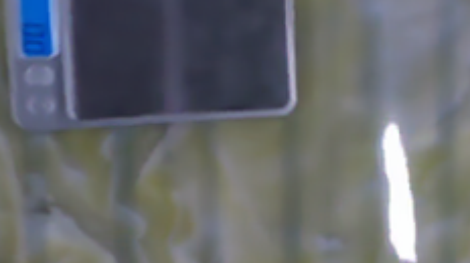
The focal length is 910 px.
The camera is 41.3 cm above the table.
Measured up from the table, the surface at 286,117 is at 0.0 cm.
